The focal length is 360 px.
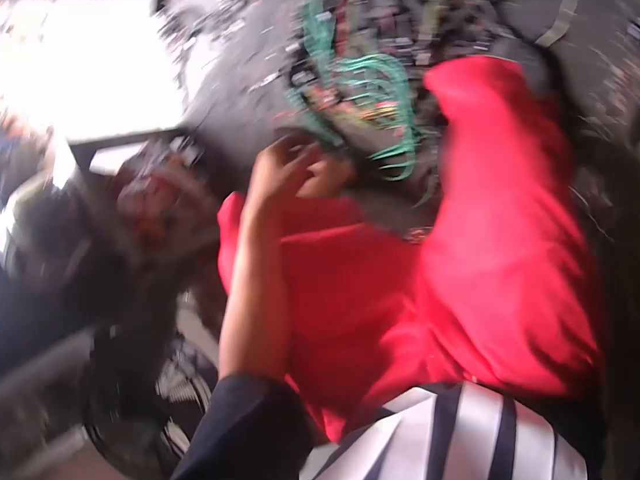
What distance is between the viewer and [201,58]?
1514 mm

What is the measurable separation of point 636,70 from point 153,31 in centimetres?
210.7

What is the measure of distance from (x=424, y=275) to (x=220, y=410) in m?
0.276

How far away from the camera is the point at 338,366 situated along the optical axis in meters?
0.420

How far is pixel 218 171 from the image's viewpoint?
1099 millimetres

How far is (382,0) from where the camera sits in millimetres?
681

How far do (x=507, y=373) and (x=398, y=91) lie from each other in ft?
2.062

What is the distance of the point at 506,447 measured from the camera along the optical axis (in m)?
0.201

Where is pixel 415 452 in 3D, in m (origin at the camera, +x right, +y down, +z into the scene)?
(0.065, 0.151, 0.214)

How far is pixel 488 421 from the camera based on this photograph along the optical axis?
22.6cm

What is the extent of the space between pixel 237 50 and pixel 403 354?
93.5cm

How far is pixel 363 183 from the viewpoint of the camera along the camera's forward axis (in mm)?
868

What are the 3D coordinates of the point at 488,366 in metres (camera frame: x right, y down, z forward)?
(0.159, 0.124, 0.301)

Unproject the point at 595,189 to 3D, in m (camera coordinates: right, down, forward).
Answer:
(0.581, -0.097, 0.586)

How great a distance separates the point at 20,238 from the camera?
599 millimetres

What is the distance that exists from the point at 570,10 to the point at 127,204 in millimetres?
1100

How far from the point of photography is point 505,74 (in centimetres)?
30.5

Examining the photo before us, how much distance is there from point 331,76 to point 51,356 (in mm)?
1174
